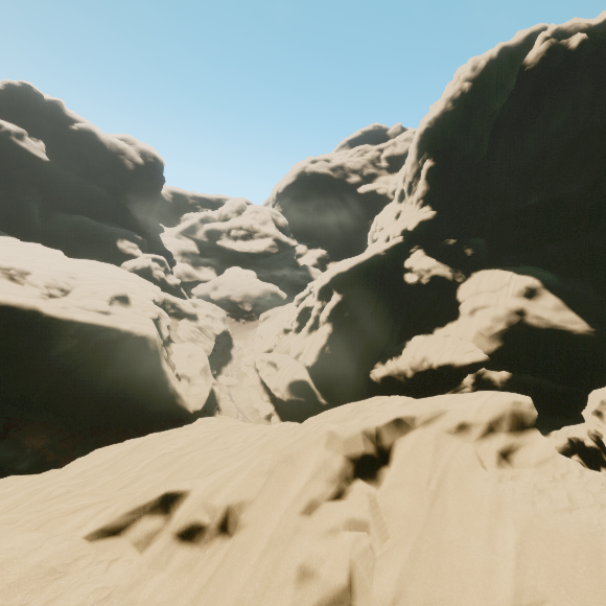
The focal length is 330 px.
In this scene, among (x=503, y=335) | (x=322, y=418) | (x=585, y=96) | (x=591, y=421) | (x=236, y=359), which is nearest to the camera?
(x=322, y=418)

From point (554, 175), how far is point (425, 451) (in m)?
38.4

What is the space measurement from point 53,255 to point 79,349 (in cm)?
2053

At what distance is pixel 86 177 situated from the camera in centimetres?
6551

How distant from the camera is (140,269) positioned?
5122 centimetres

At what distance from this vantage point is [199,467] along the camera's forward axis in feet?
36.5

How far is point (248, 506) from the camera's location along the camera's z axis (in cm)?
739

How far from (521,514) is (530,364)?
2514 centimetres

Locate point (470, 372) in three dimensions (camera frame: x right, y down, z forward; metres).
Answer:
(13.52, 5.59, 26.76)

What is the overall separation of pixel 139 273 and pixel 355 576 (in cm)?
5302

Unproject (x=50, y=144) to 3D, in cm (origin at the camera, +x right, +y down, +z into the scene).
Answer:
(-4515, -2837, 6028)

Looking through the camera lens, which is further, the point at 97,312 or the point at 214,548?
the point at 97,312

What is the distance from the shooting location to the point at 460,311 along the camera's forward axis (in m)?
30.0

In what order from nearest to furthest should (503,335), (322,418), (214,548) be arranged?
(214,548) → (322,418) → (503,335)

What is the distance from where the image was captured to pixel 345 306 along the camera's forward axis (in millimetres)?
35338

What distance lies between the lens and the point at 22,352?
85.6 ft

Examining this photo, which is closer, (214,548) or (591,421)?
(214,548)

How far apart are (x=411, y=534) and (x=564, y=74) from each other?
40.3 m

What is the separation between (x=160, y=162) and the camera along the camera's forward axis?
7950 cm

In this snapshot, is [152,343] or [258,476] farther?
[152,343]

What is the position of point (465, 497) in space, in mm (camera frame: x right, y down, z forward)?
(3330, 3985, 6852)

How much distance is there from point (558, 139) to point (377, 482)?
39.6 metres

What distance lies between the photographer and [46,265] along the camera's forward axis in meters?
35.1
